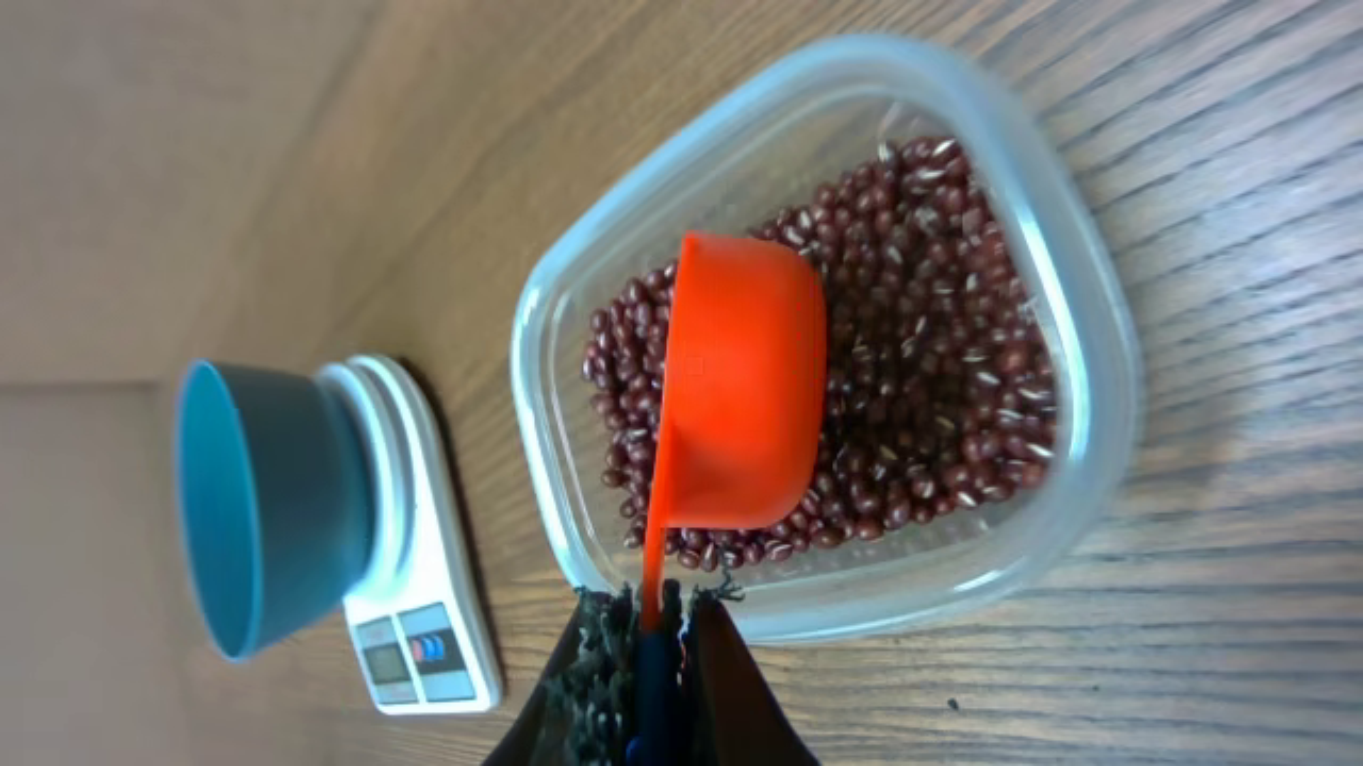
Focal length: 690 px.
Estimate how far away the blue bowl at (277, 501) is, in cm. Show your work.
True span ~ 13.8 cm
Edge pixels: (260, 370), (291, 632)
Span in pixels = sqrt((291 - 260)**2 + (632 - 370)**2) = 264 px
Depth = focal length * true span / span in pixels = 690 * 13.8 / 264 = 36.1 cm
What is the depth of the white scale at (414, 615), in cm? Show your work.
True span ~ 21.0 cm
Edge pixels: (351, 359), (439, 710)
Span in pixels = sqrt((439 - 351)**2 + (710 - 359)**2) = 362 px
Depth = focal length * true span / span in pixels = 690 * 21.0 / 362 = 40.0 cm
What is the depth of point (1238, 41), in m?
0.149
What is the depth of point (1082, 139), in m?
0.169
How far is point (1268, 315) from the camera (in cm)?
14.7
